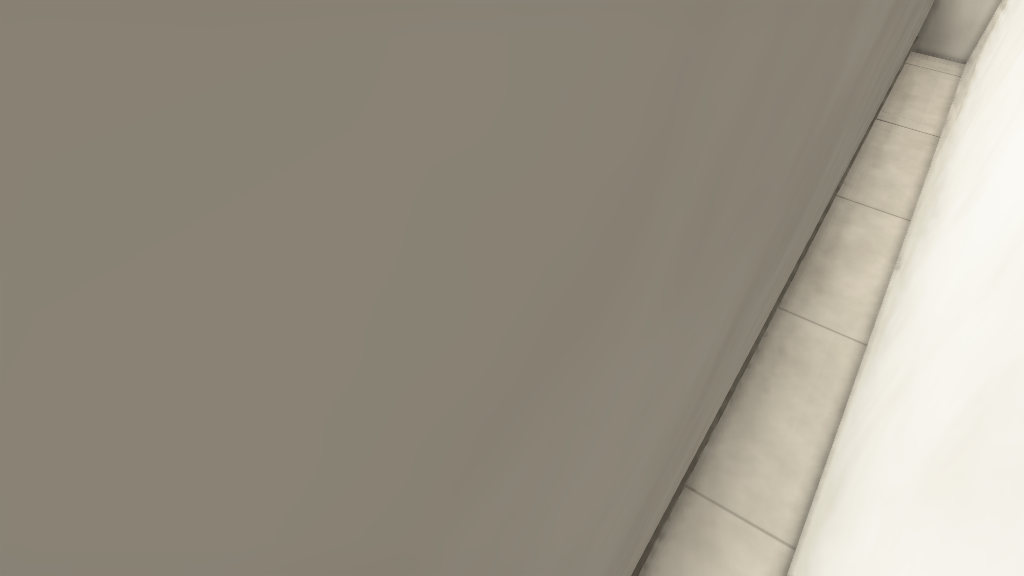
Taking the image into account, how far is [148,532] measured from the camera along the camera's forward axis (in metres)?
0.061

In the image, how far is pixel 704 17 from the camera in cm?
14.0

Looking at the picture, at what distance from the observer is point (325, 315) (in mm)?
70

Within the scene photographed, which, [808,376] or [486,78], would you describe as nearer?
[486,78]

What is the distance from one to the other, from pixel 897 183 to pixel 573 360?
9.834 feet

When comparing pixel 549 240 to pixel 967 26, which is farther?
pixel 967 26

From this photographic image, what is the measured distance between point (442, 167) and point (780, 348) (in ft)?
6.791

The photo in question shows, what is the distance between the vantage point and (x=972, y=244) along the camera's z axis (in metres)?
1.252

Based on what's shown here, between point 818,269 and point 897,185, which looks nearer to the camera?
point 818,269

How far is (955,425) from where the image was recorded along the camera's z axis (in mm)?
841

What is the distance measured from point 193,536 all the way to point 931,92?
405.9 cm

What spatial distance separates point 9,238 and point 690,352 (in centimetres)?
41.3

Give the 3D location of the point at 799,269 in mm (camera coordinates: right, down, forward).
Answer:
(1049, -68, 2215)

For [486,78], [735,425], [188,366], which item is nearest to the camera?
[188,366]

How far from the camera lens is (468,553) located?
0.534ft

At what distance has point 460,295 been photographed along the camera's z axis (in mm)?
96

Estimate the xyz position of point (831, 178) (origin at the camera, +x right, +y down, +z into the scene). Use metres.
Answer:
(0.733, -0.251, 1.393)

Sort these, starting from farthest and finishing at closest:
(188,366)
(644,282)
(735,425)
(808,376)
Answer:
1. (808,376)
2. (735,425)
3. (644,282)
4. (188,366)

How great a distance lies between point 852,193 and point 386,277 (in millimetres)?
2910

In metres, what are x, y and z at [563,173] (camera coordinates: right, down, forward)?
(0.009, -0.021, 0.110)

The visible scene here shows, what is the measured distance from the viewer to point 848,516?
1157mm

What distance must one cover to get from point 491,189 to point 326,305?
0.106 feet

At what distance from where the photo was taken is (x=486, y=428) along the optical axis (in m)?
0.133
